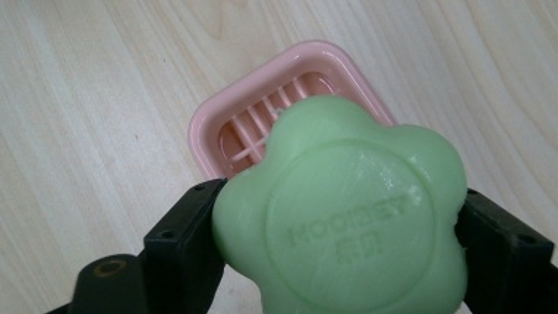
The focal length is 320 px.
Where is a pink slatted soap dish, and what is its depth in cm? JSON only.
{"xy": [230, 125], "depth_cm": 15.4}
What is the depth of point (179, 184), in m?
0.174
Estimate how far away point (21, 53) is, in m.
0.178
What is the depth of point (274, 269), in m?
0.071
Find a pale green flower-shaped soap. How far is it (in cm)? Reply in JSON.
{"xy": [339, 232], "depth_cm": 6.8}
